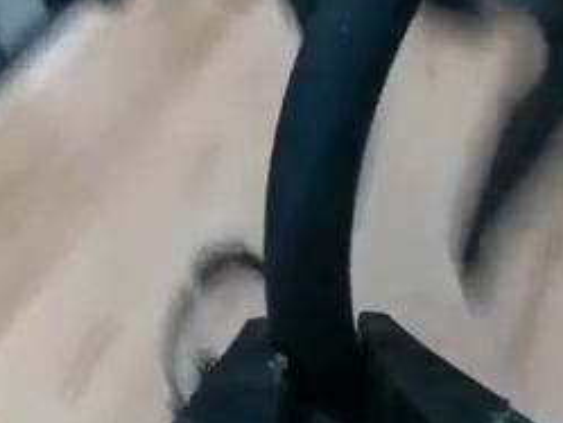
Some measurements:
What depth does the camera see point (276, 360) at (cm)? 8.8
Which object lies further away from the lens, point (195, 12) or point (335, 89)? point (195, 12)
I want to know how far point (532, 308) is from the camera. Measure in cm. 34.8
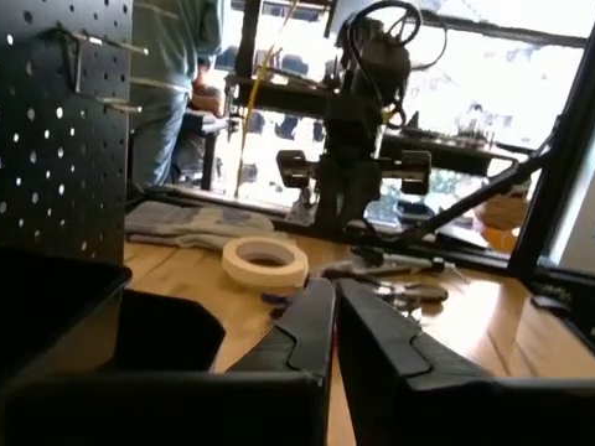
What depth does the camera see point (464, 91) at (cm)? 331.6
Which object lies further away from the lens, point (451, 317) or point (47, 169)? point (451, 317)
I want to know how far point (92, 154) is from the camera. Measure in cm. 30.0
